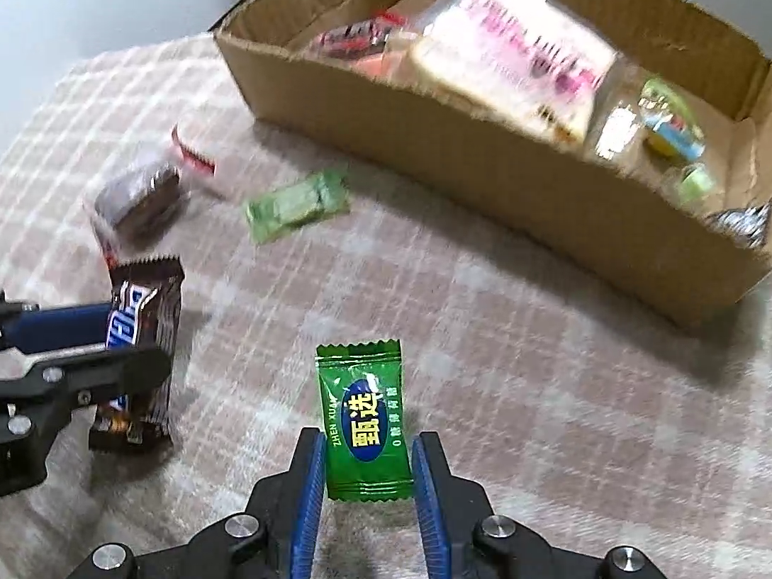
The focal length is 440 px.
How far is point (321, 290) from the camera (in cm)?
17.7
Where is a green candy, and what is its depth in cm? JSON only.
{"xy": [366, 458], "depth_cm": 11.6}
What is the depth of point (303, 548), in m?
0.077
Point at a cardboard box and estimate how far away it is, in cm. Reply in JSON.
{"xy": [607, 218], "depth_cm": 12.3}
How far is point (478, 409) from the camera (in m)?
0.149
